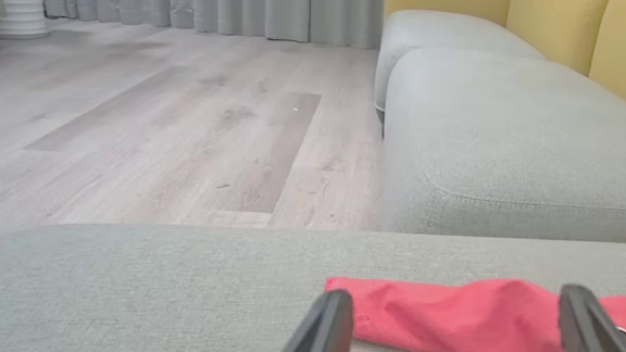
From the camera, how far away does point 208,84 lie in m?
2.552

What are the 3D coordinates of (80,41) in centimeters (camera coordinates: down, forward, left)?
(-69.3, 332.3, 119.7)

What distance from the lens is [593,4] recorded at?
1.573 m

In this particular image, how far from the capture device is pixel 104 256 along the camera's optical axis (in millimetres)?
428

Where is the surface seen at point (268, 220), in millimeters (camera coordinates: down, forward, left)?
(105, 1307, 99)

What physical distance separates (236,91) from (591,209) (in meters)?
2.005

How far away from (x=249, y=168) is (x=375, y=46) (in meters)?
2.423

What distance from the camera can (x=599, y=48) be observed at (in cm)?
151.7

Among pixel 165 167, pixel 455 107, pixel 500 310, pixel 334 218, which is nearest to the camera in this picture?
pixel 500 310

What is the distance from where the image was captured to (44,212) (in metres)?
1.337

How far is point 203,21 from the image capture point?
3934 mm

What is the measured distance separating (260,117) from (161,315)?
1800 millimetres

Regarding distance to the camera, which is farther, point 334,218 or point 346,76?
point 346,76

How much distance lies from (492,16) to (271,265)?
2689mm

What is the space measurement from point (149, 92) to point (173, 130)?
1.724ft

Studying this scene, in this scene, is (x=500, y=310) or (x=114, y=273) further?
(x=114, y=273)

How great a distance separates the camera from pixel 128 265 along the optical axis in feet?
1.354

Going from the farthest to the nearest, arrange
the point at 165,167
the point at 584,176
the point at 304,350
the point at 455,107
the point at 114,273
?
the point at 165,167, the point at 455,107, the point at 584,176, the point at 114,273, the point at 304,350

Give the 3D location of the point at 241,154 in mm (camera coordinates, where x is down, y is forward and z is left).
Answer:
(-58, 1731, 204)

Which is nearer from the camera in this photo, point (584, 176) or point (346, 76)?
point (584, 176)

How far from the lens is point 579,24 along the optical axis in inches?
64.03

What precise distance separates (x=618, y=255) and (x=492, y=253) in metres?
0.118

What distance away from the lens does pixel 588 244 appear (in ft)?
1.434
